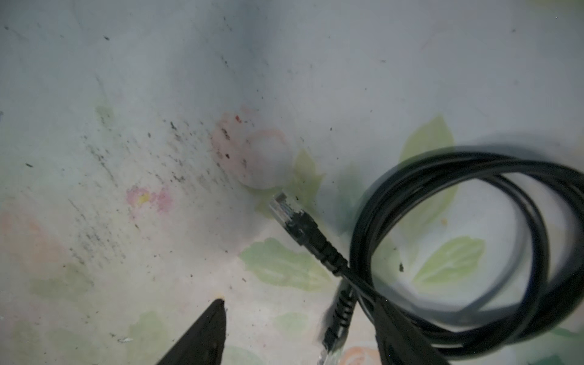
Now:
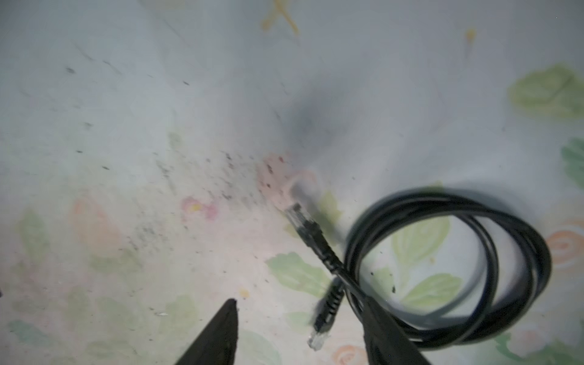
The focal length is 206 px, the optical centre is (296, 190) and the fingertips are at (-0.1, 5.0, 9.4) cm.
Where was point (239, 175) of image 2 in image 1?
[189, 148]
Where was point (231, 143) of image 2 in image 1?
[174, 108]
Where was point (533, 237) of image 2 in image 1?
[579, 182]
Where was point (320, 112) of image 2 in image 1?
[276, 48]
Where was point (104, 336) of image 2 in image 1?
out of view
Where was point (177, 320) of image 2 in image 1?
[146, 345]
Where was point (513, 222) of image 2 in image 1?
[551, 170]
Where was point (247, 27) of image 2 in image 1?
out of view
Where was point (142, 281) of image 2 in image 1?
[96, 302]
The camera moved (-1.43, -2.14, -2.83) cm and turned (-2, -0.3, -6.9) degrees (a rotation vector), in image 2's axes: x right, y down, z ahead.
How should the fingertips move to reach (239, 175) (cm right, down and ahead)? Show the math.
Same point in image 1: (189, 148)
Lens distortion: small
Corrected for the turn = (189, 148) rotated by (2, 0.3, 6.9) degrees = (196, 128)
Shift in y = 128 - 175 = -47 px
Pixels from centre = 128 - 190 = -62 px
Depth = (focal length * move down - pixels from centre * move ahead) / shift = (206 * (-2.14) - (-62) * (-2.83)) / (-47) = (-440.84 - 175.46) / (-47) = -616.3 / (-47) = 13.1 cm
Right of the camera = (x - centre x) * depth / focal length = (239 - 296) * 13.1 / 206 = -3.6 cm
Down from the camera = (y - centre y) * depth / focal length = (175 - 190) * 13.1 / 206 = -1.0 cm
Offset = (right, down, depth) - fingertips = (-3.6, -1.0, 13.1) - (-0.1, 5.0, 9.4) = (-3.5, -6.0, 3.7) cm
Between the fingers? no
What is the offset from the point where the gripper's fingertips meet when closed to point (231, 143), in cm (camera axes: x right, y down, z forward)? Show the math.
Same point in image 1: (174, 108)
Lens distortion: small
Corrected for the turn = (174, 108) rotated by (2, 0.3, 6.9) degrees = (185, 86)
Shift in y = 86 - 143 = -57 px
Pixels from centre = 86 - 190 = -104 px
Depth = (focal length * move down - pixels from centre * move ahead) / shift = (206 * (-2.14) - (-104) * (-2.83)) / (-57) = (-440.84 - 294.32) / (-57) = -735.16 / (-57) = 12.9 cm
Right of the camera = (x - centre x) * depth / focal length = (231 - 296) * 12.9 / 206 = -4.1 cm
Down from the camera = (y - centre y) * depth / focal length = (143 - 190) * 12.9 / 206 = -2.9 cm
Offset = (right, down, depth) - fingertips = (-4.1, -2.9, 12.9) - (-0.1, 5.0, 9.4) = (-4.0, -7.9, 3.5) cm
Between the fingers? no
